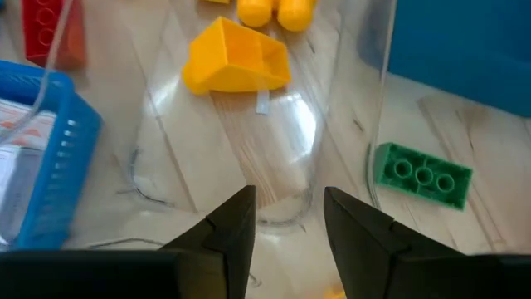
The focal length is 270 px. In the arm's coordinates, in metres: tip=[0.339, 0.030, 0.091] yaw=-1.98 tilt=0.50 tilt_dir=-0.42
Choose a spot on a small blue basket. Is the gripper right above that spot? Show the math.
Small blue basket: at (45, 228)
Going straight down, the gripper lands at: (278, 194)
Gap right in the picture ≈ -0.148 m
Gap up in the picture ≈ -0.022 m
Picture right, in the arm's axes = (cos(yaw), sin(yaw)) = (cos(-1.98), sin(-1.98)) = (-0.398, -0.917)
Picture up, in the arm's axes = (-sin(yaw), cos(yaw)) = (0.917, -0.398)
Move = gap right · picture right + gap up · picture up = -0.148 · (-0.398, -0.917) + (-0.022) · (0.917, -0.398) = (0.039, 0.144) m
Goal = tip + move = (0.339, 0.030) + (0.039, 0.144) = (0.378, 0.174) m
Length of the move = √(0.039² + 0.144²) = 0.149 m
Lined up (within 0.02 m)? 0.149 ≥ 0.02, so no
